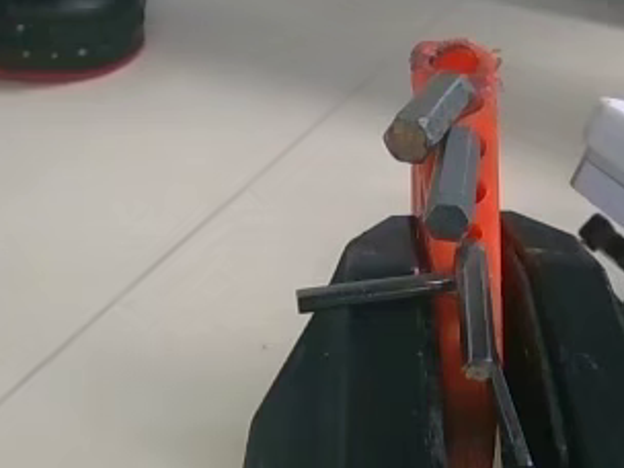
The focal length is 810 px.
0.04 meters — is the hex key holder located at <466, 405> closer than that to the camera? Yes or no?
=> no
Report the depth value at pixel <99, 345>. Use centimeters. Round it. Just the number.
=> 32
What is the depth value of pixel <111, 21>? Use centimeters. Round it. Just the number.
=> 51
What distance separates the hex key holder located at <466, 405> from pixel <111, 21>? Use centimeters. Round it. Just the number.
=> 48
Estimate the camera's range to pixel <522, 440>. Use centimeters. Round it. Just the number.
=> 7
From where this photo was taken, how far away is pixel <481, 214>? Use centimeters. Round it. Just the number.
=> 8
